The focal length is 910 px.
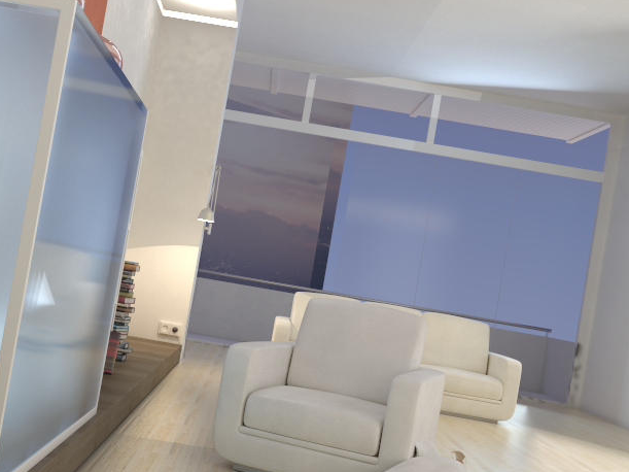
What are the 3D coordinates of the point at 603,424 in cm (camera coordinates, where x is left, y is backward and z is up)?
(-302, -982, -197)

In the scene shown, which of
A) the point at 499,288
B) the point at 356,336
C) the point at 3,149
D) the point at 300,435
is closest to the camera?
the point at 3,149

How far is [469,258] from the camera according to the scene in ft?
37.0

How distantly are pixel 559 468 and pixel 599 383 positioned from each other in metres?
4.90

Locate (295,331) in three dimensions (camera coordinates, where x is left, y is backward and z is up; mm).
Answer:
(174, -8483, -886)

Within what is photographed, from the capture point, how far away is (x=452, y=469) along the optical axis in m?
3.99

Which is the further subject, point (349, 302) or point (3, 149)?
point (349, 302)

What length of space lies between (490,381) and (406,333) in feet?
11.9

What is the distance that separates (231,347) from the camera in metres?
4.25

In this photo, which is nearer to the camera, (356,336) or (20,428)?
(20,428)

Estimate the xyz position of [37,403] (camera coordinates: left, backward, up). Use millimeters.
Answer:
(872, -2813, -528)

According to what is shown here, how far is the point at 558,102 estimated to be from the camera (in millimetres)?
11261

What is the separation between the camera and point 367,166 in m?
11.2

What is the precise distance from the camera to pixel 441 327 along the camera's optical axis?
864cm

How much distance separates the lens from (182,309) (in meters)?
8.44

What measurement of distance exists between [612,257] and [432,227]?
209cm

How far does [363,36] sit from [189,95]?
2.19 meters

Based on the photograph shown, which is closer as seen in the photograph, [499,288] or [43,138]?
[43,138]

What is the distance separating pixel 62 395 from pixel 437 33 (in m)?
6.87

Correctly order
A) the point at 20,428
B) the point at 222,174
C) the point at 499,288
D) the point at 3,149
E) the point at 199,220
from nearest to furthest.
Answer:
the point at 3,149 < the point at 20,428 < the point at 199,220 < the point at 499,288 < the point at 222,174

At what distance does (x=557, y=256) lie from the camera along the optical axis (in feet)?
37.2

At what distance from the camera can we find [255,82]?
12381mm

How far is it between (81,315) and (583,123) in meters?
9.59
